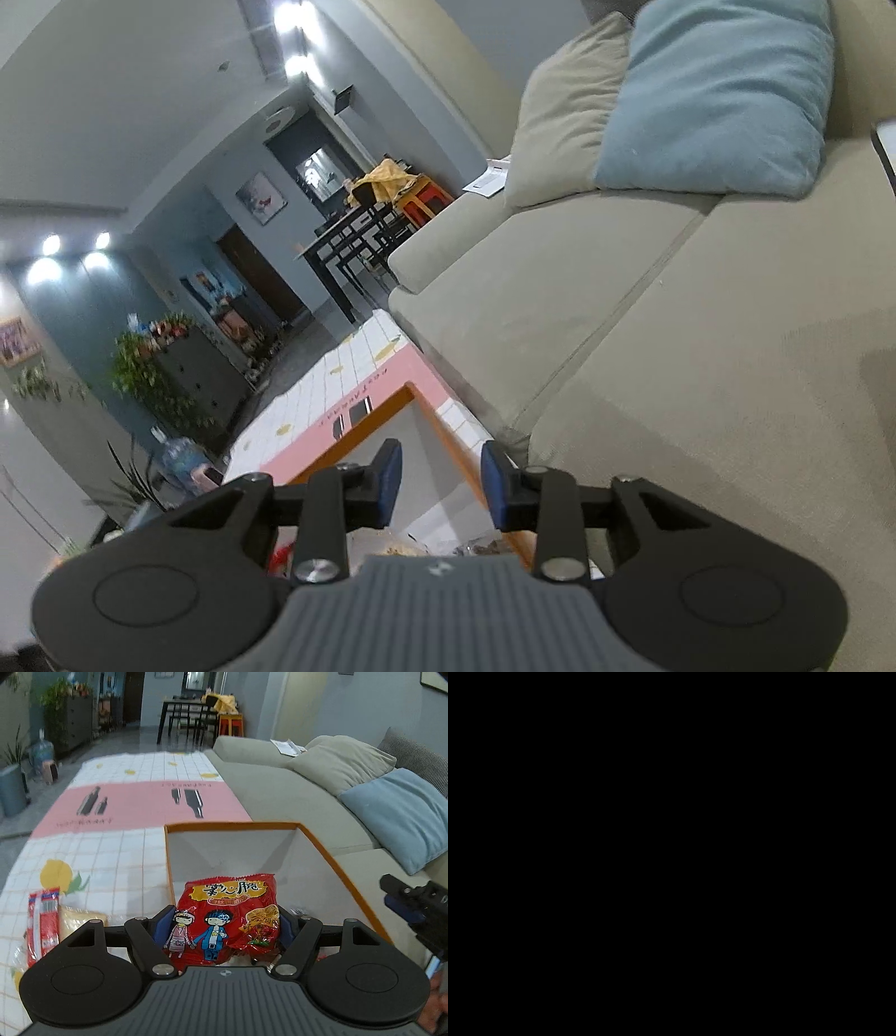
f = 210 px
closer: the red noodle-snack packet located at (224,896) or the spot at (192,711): The red noodle-snack packet located at (224,896).
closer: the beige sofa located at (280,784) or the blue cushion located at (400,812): The blue cushion.
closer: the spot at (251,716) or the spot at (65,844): The spot at (65,844).
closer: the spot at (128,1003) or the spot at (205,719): The spot at (128,1003).
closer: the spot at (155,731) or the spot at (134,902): The spot at (134,902).
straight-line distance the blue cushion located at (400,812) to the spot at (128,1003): 0.800 metres.
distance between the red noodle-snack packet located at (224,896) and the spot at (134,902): 0.218 metres.
